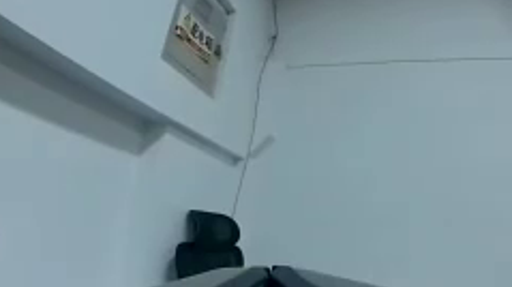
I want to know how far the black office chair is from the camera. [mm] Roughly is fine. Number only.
1375
